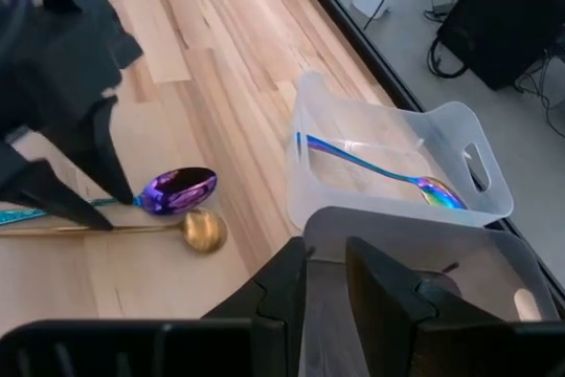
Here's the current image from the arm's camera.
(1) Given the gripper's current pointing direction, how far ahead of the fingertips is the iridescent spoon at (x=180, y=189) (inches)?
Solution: About 6.7 in
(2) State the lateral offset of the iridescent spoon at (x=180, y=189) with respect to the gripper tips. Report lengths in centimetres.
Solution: Left by 10.9 cm
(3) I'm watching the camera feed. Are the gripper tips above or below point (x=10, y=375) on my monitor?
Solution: Above
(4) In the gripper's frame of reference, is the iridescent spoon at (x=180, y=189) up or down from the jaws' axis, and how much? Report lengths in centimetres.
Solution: Down by 4.2 cm
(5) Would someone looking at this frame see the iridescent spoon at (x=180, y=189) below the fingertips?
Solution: No
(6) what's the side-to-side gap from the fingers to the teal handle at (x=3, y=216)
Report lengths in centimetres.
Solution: Left by 23.1 cm
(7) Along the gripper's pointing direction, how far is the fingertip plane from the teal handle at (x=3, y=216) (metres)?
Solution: About 0.132 m
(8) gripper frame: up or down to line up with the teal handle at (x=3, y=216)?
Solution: Down
